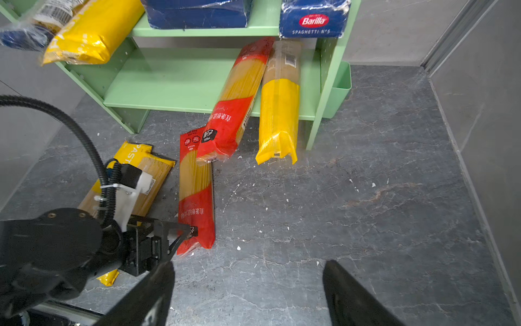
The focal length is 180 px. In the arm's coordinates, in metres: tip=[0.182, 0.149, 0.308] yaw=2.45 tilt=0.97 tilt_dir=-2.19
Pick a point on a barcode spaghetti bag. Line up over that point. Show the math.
Barcode spaghetti bag: pixel (225, 128)
Spot straight below the gripper: (267, 270)
Offset right in the image ≈ -0.060 m
Offset up in the image ≈ 0.197 m
Image right, in the arm's axes = (cos(yaw), sin(yaw)) = (cos(2.45), sin(2.45)) = (-0.770, 0.638)
Image up, in the arm's axes = (-sin(yaw), cos(yaw)) = (-0.638, -0.770)
Move = offset right × image right + offset up × image up = -0.060 × (-0.770, 0.638) + 0.197 × (-0.638, -0.770) = (-0.079, -0.190) m
Target = tip + move = (0.182, 0.149) + (-0.079, -0.190) = (0.103, -0.041) m
Length of the move = √((-0.079)² + (-0.190)²) = 0.206 m
Lined up before moving (within 0.02 m)? 0.206 ≥ 0.02, so no
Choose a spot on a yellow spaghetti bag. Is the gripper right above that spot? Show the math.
Yellow spaghetti bag: pixel (281, 80)
Spot straight below the gripper: (267, 270)
Offset right in the image ≈ 0.042 m
Offset up in the image ≈ 0.293 m
Image right, in the arm's axes = (cos(yaw), sin(yaw)) = (cos(2.45), sin(2.45)) = (-0.770, 0.638)
Image up, in the arm's axes = (-sin(yaw), cos(yaw)) = (-0.638, -0.770)
Move = offset right × image right + offset up × image up = 0.042 × (-0.770, 0.638) + 0.293 × (-0.638, -0.770) = (-0.219, -0.199) m
Target = tip + move = (0.182, 0.149) + (-0.219, -0.199) = (-0.037, -0.050) m
Length of the move = √((-0.219)² + (-0.199)²) = 0.296 m
Lined up (within 0.02 m)? 0.296 ≥ 0.02, so no
